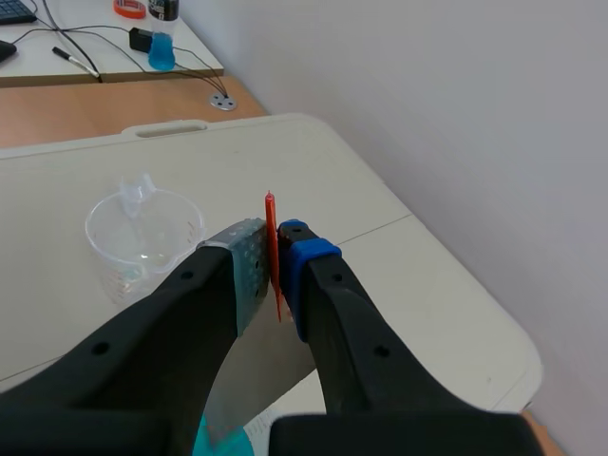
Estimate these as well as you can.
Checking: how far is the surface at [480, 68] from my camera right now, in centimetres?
57.4 centimetres
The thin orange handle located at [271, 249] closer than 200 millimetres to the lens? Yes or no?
yes
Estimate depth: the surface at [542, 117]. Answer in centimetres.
53.1 centimetres
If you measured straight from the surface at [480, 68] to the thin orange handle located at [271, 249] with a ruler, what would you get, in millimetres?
586 millimetres
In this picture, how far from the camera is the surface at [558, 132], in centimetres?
52.2 centimetres
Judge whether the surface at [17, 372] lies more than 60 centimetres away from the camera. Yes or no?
no
